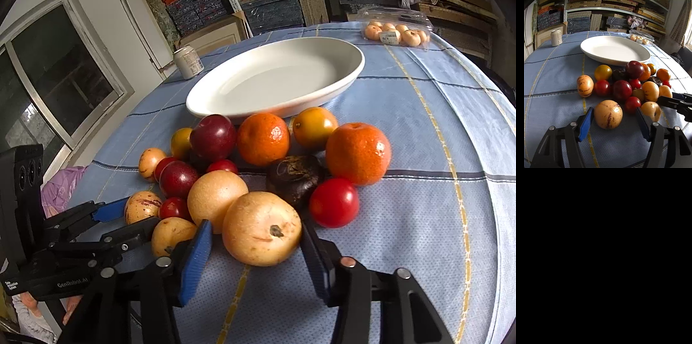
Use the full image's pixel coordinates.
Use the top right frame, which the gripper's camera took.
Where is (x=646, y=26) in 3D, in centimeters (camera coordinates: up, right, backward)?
(103.5, 65.5, -101.6)

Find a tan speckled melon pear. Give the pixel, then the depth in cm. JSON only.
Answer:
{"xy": [608, 114], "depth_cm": 9.7}

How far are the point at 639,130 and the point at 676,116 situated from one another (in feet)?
0.382

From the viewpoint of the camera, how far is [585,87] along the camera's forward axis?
0.128 m

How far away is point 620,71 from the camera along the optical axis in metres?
0.173

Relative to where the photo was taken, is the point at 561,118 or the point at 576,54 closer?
the point at 561,118

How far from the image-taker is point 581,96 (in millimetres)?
135

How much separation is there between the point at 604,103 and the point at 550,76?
0.176 metres

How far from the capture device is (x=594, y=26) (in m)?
1.062

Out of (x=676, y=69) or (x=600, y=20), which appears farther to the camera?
(x=600, y=20)

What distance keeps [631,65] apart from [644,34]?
0.459 m

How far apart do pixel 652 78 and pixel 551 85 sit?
0.841 feet

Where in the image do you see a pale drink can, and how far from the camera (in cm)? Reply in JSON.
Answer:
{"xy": [556, 37], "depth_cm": 29.1}

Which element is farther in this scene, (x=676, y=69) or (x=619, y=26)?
(x=619, y=26)

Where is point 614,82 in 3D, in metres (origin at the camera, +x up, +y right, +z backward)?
(0.004, 0.013, -0.175)

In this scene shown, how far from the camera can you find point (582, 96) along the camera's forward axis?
150 millimetres

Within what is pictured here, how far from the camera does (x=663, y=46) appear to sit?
50.26 inches

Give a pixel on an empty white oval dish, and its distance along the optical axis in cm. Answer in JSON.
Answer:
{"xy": [601, 42], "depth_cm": 32.3}

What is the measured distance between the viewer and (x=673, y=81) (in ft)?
0.721

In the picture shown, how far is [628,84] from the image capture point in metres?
0.137
